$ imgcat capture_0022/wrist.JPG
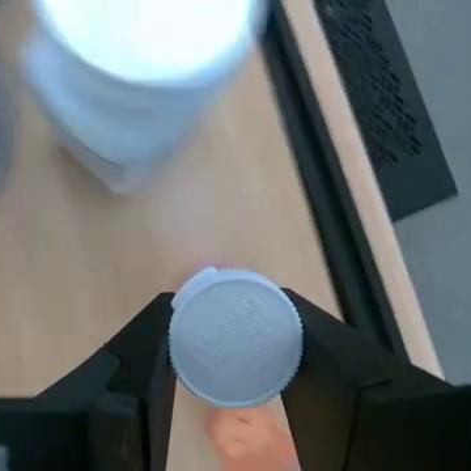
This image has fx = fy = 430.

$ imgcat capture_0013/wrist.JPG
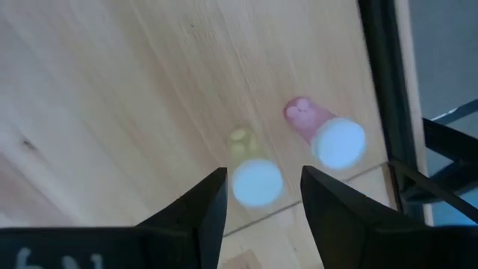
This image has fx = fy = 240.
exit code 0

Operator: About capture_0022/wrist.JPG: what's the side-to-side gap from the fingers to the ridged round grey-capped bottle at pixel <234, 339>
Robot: Right by 1 mm
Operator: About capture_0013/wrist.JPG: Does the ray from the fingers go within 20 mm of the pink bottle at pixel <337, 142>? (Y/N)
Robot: N
